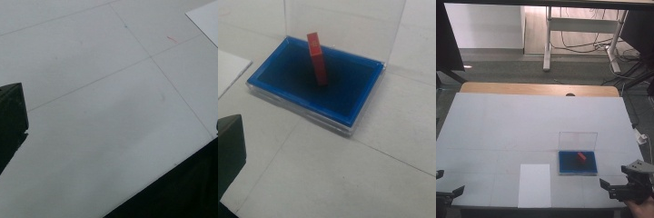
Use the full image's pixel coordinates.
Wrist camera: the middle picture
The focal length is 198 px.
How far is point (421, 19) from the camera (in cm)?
26.6
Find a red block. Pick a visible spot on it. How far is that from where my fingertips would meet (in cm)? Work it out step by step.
Where the fingertips would meet: at (339, 120), depth ≈ 11.2 cm
Red block: at (318, 57), depth ≈ 17.5 cm
Ahead = object depth − fingertip depth = 17.5 − 11.2 = 6.3 cm
Right of the fingertips ≈ -1.4 cm
Down from the fingertips ≈ -5.2 cm
Total distance = √(ahead² + right² + down²) = √(6.3² + (-1.4)² + (-5.2)²) = 8.3 cm
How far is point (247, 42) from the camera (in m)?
0.294
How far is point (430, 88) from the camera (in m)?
0.207
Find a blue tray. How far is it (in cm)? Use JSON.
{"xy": [268, 78], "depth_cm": 22.5}
